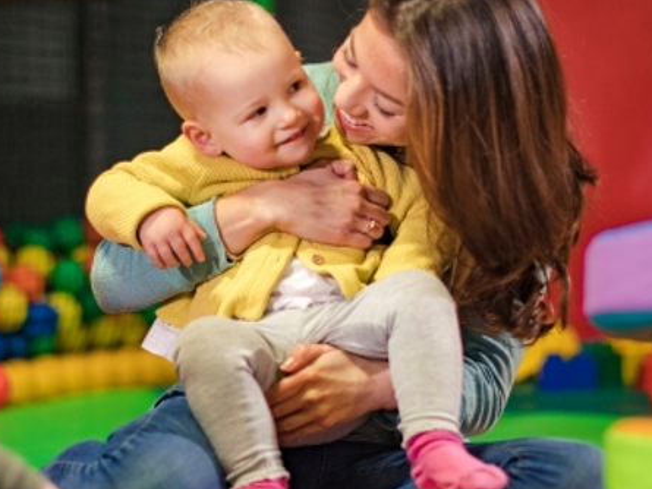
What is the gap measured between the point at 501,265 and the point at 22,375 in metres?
1.62

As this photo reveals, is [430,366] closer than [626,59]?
Yes

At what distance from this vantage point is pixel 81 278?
3.03m

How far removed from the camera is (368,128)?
1.50 meters

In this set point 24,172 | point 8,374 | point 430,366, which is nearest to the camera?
point 430,366

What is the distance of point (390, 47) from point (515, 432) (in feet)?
3.98

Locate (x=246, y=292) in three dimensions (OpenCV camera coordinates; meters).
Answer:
(-0.08, 0.05, 1.52)

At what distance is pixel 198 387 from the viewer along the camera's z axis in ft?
4.67

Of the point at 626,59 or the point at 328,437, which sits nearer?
the point at 328,437

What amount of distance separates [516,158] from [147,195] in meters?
0.37

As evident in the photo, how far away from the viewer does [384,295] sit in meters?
1.45

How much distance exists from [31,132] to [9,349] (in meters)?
0.58

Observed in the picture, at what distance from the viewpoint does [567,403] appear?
2901 mm

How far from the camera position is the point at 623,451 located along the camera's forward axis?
1048 mm

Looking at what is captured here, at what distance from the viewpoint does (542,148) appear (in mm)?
1461

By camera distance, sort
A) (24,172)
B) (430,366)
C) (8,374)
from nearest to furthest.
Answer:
1. (430,366)
2. (8,374)
3. (24,172)

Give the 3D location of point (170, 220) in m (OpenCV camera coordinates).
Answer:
(-0.15, -0.02, 1.50)

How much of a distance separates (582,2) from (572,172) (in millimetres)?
1949

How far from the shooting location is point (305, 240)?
5.01 feet

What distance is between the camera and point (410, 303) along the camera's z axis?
1422 mm

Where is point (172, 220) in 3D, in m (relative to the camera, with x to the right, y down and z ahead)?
(-0.15, -0.02, 1.50)

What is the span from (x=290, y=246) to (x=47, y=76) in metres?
1.92

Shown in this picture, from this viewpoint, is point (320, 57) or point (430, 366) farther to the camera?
point (320, 57)
